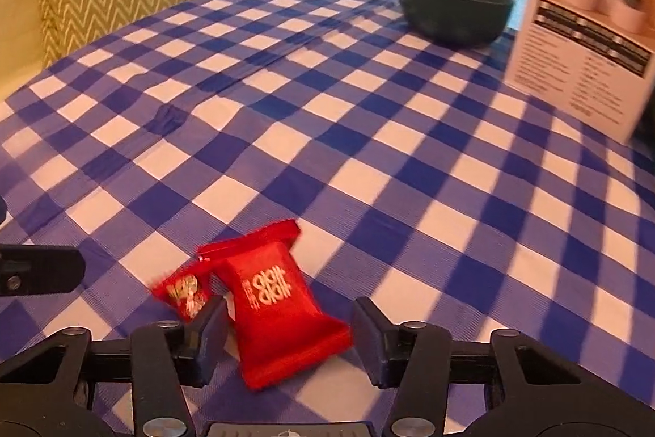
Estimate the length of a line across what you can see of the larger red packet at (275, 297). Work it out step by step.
Real span ≈ 6.3 cm
Endpoints: (252, 232), (302, 370)
Span in the image = sqrt((302 - 252)^2 + (370 - 232)^2) = 147 px
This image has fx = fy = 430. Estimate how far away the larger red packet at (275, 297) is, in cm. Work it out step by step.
Distance = focal length * real span / span in the image = 430 * 6.3 / 147 = 18.4 cm
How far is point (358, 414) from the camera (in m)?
0.156
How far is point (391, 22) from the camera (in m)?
0.421
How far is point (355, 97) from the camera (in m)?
0.308
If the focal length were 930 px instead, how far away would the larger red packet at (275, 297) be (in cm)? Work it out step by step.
Distance = focal length * real span / span in the image = 930 * 6.3 / 147 = 39.9 cm
